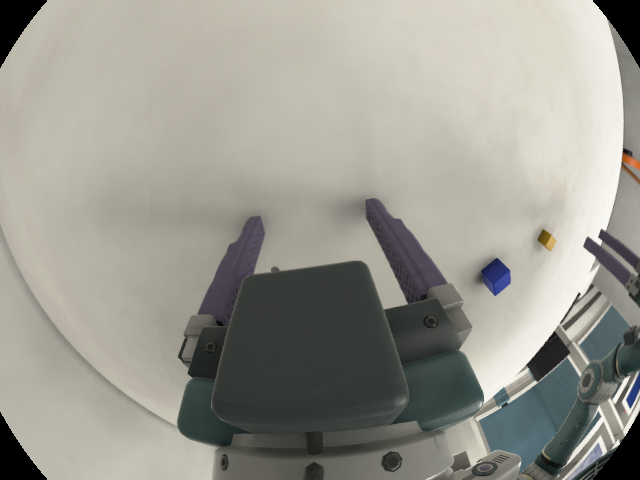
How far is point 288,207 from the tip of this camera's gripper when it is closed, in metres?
0.023

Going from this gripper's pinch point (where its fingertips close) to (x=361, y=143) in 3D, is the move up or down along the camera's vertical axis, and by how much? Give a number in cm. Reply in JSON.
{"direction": "up", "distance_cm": 5.4}

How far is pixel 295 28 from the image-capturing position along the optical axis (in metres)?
0.105

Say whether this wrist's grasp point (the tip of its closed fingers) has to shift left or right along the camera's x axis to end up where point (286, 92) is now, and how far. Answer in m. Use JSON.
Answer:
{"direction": "left", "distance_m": 0.019}

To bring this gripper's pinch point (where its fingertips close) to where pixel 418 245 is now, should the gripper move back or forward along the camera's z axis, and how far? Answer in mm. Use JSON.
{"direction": "back", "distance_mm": 64}

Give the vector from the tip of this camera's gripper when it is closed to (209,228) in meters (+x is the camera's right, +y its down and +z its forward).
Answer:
(-0.093, 0.008, 0.010)

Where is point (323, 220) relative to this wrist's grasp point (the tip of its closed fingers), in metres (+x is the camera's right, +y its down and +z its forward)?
(0.008, 0.002, 0.013)

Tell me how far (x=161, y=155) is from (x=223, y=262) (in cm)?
11.9

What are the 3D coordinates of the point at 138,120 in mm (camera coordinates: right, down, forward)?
(-157, -103, 122)

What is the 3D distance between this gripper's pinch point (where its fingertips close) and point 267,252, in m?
0.057

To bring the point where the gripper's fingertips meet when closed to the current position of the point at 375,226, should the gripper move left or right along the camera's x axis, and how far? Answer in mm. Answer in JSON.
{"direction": "right", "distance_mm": 42}

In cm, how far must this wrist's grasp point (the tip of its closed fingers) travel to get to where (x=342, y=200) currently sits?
2.7

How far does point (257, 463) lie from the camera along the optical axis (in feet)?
0.074

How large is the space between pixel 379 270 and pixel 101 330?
1.767 feet

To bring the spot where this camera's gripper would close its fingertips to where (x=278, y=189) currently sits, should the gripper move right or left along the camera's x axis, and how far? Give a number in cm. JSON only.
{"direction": "left", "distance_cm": 2.8}

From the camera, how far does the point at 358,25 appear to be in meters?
0.104

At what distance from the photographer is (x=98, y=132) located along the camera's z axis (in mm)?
117

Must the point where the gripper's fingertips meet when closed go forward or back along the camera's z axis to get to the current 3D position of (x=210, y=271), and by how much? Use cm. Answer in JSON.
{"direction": "forward", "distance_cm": 3.2}

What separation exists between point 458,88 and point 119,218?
34.8 centimetres

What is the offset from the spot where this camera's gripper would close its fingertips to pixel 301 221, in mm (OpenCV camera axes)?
(-10, 3, 12)
